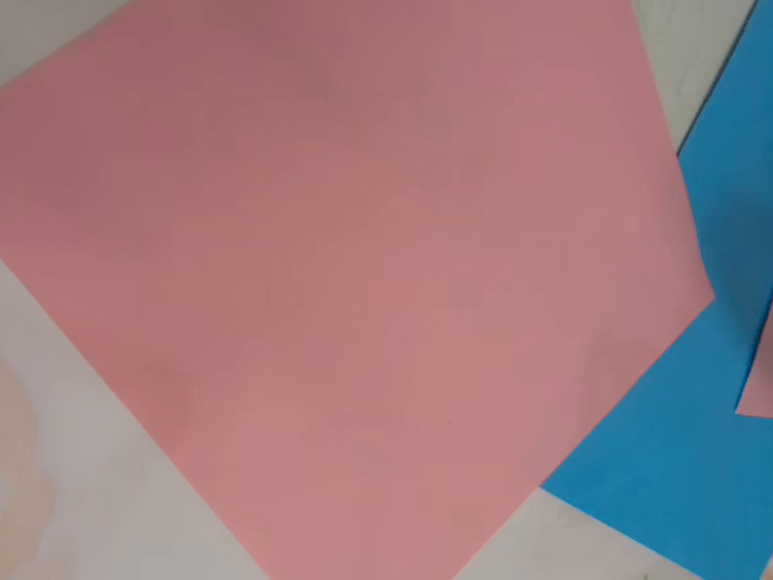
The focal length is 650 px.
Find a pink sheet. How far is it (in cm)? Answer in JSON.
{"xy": [330, 200], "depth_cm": 16.7}
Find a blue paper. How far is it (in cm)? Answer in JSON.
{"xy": [685, 474], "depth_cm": 26.2}
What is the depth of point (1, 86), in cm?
13.1
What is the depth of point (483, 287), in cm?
19.5
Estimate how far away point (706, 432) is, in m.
0.262
